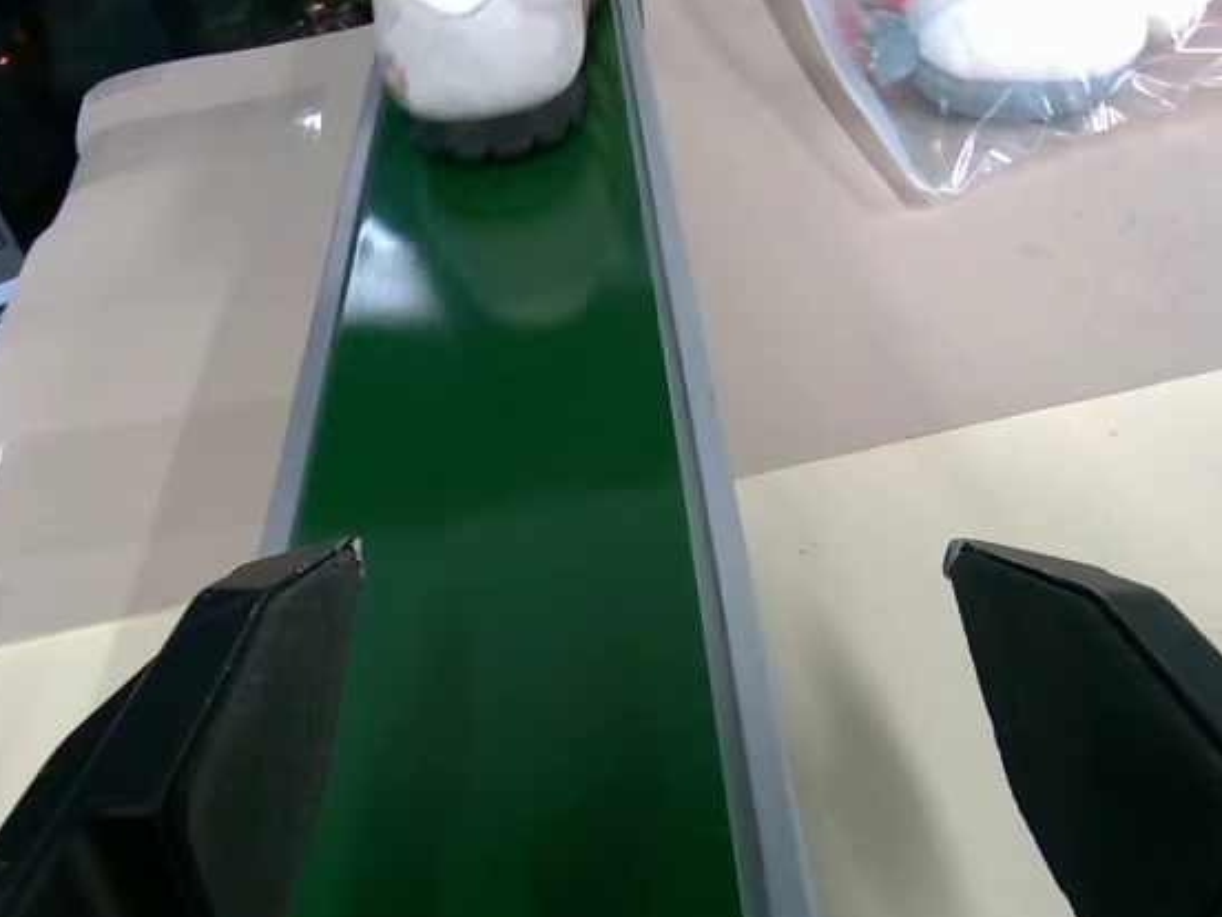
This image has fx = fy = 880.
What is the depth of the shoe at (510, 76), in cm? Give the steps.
Physical span ≈ 5.9 cm
Endpoints: (384, 76), (583, 76)
Apparent span = 583 − 384 = 199 px
Distance from the camera = focal length × physical span / apparent span = 880 × 5.9 / 199 = 26.1 cm
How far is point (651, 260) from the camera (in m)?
0.21
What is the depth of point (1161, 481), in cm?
22.4
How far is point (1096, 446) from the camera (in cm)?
23.4
